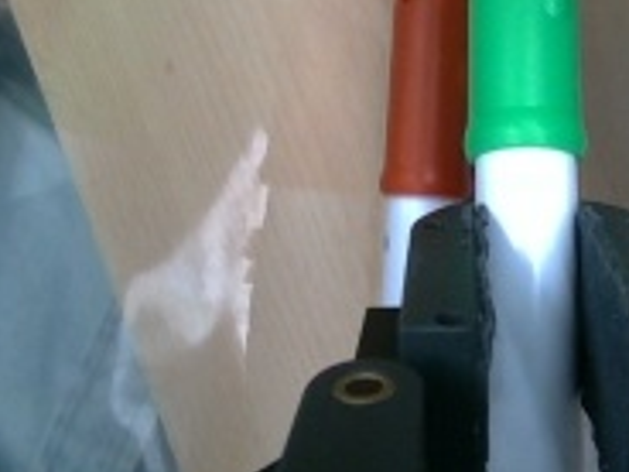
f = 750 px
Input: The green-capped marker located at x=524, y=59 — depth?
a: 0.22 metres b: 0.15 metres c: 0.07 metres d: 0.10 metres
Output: d: 0.10 metres
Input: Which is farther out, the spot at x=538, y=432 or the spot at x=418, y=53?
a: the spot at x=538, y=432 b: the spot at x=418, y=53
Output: b: the spot at x=418, y=53
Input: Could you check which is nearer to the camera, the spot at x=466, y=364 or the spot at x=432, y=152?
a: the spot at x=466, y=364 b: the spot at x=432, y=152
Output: a: the spot at x=466, y=364
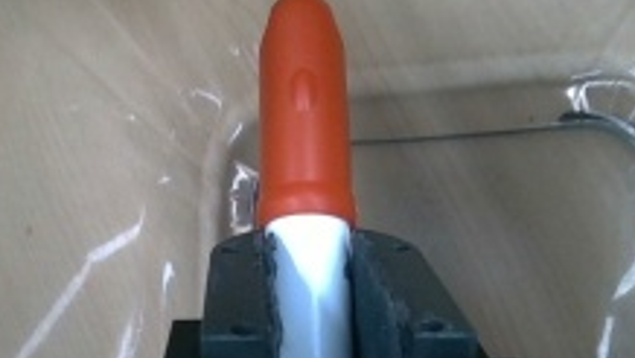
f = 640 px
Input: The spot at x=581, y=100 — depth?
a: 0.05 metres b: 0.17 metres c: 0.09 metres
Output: b: 0.17 metres
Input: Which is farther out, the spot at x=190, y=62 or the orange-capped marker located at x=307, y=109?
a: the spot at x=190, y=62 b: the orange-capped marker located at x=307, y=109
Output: a: the spot at x=190, y=62
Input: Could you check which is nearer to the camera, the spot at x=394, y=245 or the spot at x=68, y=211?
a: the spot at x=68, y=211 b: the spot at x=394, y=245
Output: b: the spot at x=394, y=245
